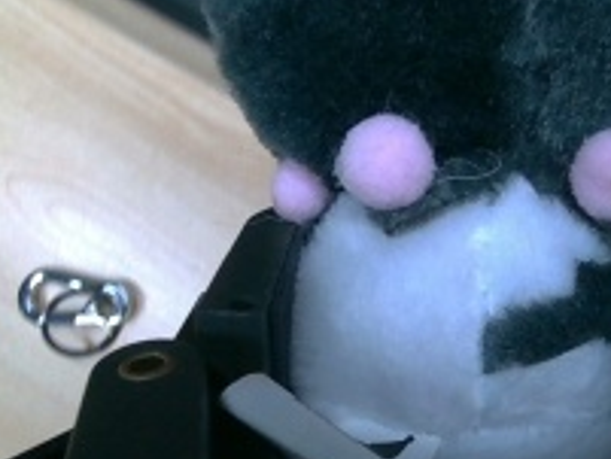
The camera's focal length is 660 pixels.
Operator: What's the z-distance of the grey tag @ (338, 448) from the camera?
Robot: 71 mm
Operator: Depth to the plush toy @ (481, 171), please.
Robot: 77 mm
Operator: What's nearer the camera in this picture, the spot at (25, 7) or the spot at (530, 320)?
Robot: the spot at (530, 320)
Operator: Which is nearest the camera out of the spot at (65, 98) and the spot at (490, 120)?
Robot: the spot at (490, 120)
